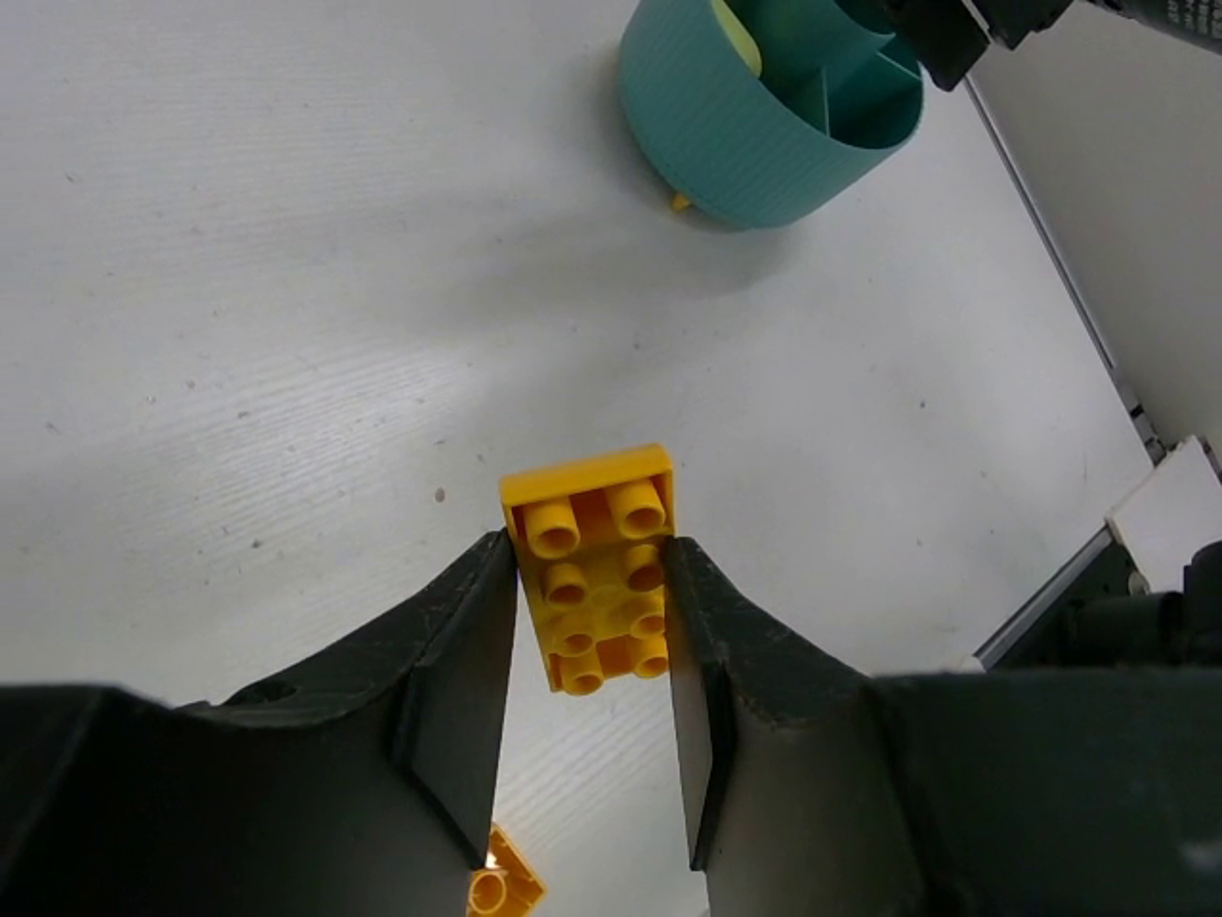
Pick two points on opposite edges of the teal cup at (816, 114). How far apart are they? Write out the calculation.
Real size ~ 15.8 cm
Edges: (625, 114), (921, 114)
Apparent size = 921 - 625 = 296 px
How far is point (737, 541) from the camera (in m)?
0.375
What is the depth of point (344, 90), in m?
0.331
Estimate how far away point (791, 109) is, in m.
0.367
